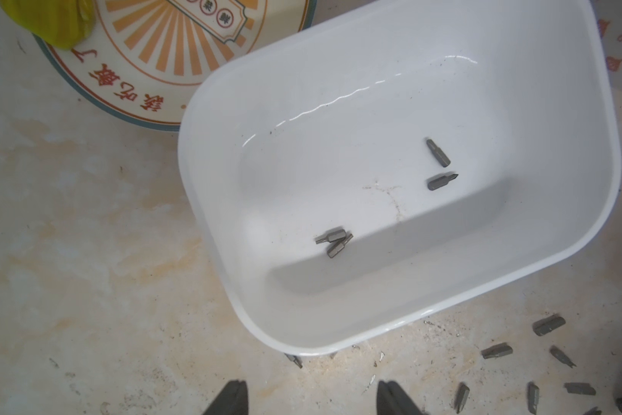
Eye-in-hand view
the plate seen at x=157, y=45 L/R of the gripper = left
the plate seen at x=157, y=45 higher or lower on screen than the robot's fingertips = higher
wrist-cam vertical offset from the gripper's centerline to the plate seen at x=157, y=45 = up 12.2 centimetres
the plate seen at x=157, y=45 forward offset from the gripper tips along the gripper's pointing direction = 16.5 centimetres
